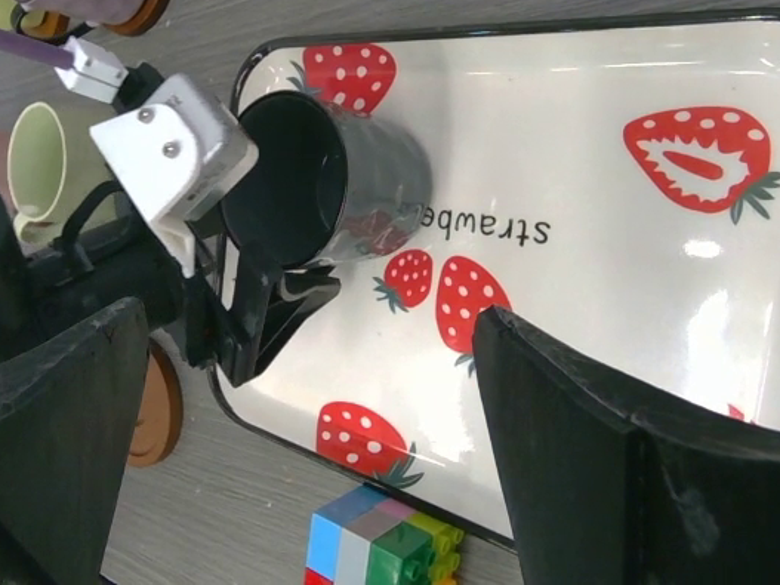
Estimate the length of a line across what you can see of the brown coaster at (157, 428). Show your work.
Actual size ≈ 8.8 cm
Opposite edges: (150, 465), (170, 362)
Apparent size = √((170 − 150)² + (465 − 362)²) = 105 px
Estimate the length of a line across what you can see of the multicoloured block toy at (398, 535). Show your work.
Actual size ≈ 8.5 cm
Opposite edges: (310, 535), (464, 535)
Apparent size = 464 − 310 = 154 px
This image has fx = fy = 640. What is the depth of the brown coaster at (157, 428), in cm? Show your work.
Distance = focal length × actual size ÷ apparent size = 640 × 8.8 ÷ 105 = 53.6 cm
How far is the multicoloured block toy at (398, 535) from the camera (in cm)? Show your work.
Distance = focal length × actual size ÷ apparent size = 640 × 8.5 ÷ 154 = 35.3 cm
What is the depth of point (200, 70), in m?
0.50
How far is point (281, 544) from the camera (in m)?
0.45
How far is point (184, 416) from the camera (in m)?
0.51
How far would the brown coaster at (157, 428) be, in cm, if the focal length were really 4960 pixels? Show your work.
Distance = focal length × actual size ÷ apparent size = 4960 × 8.8 ÷ 105 = 415.7 cm
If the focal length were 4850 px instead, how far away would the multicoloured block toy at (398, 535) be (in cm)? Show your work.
Distance = focal length × actual size ÷ apparent size = 4850 × 8.5 ÷ 154 = 267.7 cm
